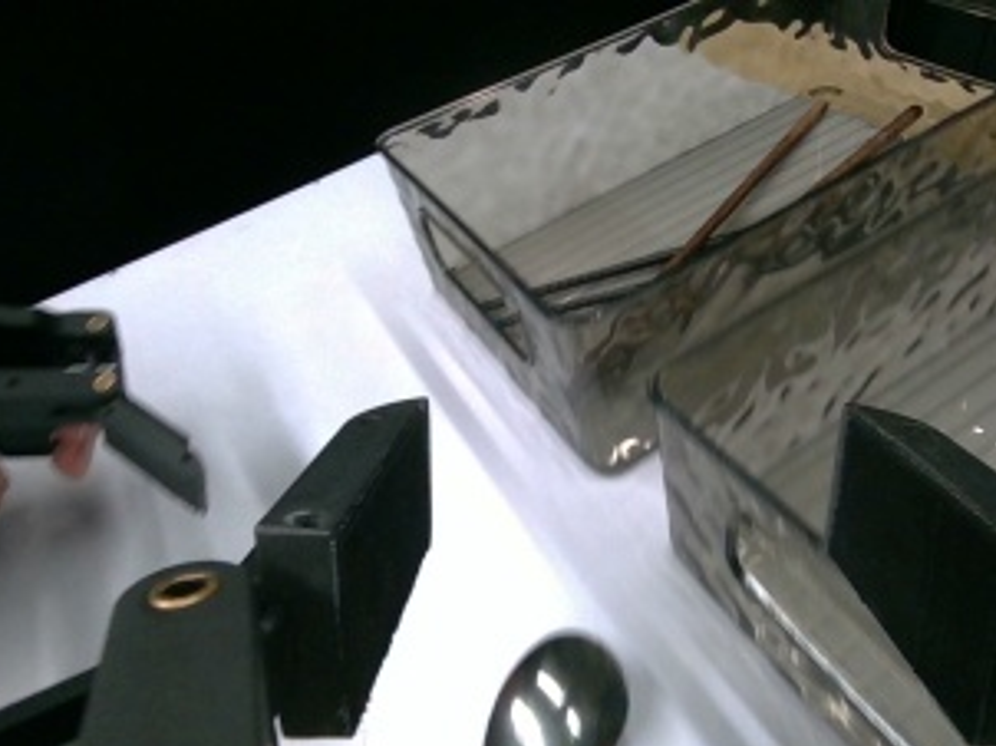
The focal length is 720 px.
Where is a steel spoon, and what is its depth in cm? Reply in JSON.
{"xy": [559, 717], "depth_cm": 18.5}
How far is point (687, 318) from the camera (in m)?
0.221
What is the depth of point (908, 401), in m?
0.252
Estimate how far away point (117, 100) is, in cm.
44.5
